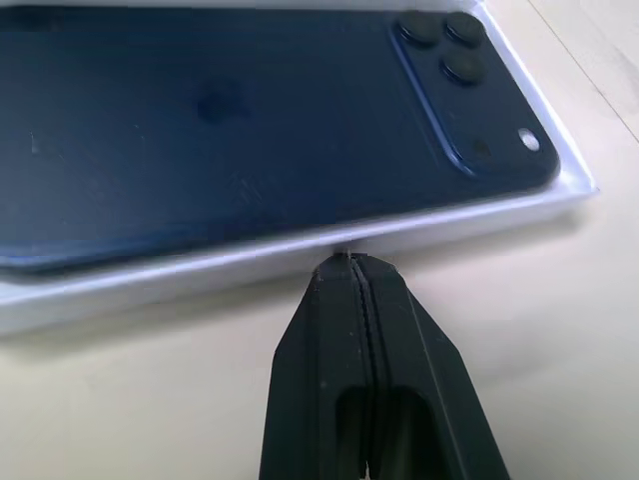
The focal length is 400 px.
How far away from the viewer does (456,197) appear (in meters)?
0.11

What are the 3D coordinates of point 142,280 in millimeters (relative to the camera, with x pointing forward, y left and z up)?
(83, 36, -9)

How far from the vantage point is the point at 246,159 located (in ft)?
0.31

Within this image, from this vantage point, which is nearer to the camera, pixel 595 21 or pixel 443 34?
pixel 443 34

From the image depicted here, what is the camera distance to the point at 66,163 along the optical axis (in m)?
0.09

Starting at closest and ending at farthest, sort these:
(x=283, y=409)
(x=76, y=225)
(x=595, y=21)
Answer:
(x=283, y=409) < (x=76, y=225) < (x=595, y=21)

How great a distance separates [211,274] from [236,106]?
0.143 ft

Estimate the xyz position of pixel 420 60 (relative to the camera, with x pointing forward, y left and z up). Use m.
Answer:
(0.126, -0.034, 0.057)

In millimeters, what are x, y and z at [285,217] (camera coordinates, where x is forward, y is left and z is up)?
(91, 7, 5)

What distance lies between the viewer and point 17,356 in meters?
0.09

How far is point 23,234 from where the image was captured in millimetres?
79

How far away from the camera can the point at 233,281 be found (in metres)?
0.09

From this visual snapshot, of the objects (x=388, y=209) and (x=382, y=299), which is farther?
(x=388, y=209)

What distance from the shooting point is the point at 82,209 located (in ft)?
0.27

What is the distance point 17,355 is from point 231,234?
56 mm

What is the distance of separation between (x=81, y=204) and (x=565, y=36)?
0.778ft

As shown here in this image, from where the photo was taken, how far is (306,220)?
3.61 inches

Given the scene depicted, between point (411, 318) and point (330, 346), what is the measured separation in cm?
1.5

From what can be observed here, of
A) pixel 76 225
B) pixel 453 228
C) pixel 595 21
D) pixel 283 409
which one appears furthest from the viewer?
pixel 595 21

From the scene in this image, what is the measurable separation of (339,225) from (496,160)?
0.06 m

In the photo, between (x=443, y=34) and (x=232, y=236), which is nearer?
(x=232, y=236)

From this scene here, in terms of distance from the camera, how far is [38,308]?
0.264 feet
